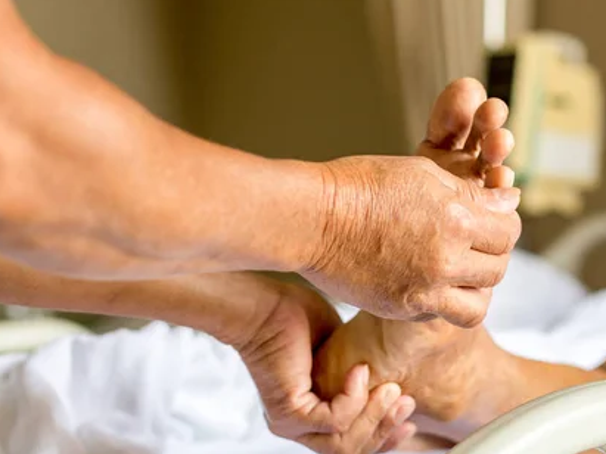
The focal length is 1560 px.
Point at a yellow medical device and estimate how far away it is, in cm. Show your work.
Location: (552, 120)
Opposite edges: (538, 33), (566, 215)
Size in the image = √((566 - 538)² + (215 - 33)²) = 184 px
True size ≈ 23.0 cm
Distance = focal length × true size / size in the image = 1560 × 23.0 / 184 = 195.0 cm
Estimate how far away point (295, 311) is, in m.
0.986
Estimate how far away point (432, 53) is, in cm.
204.9
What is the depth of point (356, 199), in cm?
85.6
